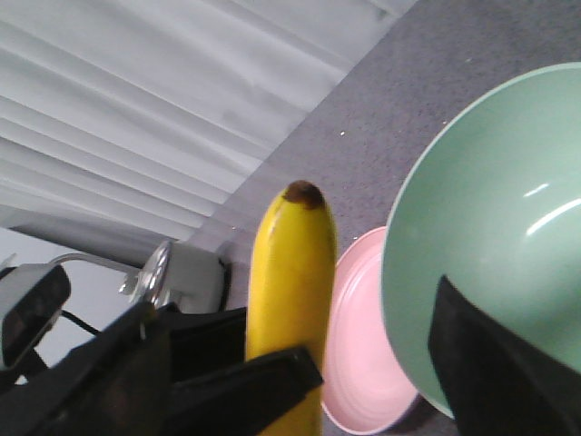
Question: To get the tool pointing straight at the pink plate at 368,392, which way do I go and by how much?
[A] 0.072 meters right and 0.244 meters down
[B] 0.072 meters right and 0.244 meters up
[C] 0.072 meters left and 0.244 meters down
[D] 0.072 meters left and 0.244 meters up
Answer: A

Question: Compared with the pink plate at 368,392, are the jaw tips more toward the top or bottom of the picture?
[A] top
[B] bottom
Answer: A

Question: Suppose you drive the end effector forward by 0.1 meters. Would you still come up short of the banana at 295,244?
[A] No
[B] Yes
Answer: A

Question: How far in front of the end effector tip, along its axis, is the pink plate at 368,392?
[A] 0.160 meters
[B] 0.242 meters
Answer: B

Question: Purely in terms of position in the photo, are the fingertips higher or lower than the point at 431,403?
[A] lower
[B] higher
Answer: B

